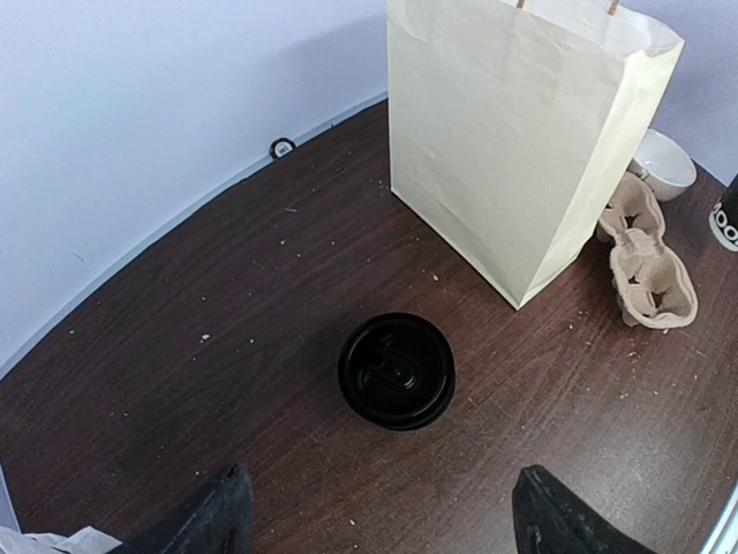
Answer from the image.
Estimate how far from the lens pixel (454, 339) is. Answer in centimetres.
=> 36.7 cm
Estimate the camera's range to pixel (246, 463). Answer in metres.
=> 0.317 m
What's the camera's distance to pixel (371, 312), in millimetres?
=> 388 mm
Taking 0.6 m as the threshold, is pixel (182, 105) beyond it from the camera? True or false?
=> False
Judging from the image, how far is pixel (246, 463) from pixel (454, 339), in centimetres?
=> 22.9 cm
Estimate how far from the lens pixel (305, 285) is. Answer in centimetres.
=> 40.8 cm
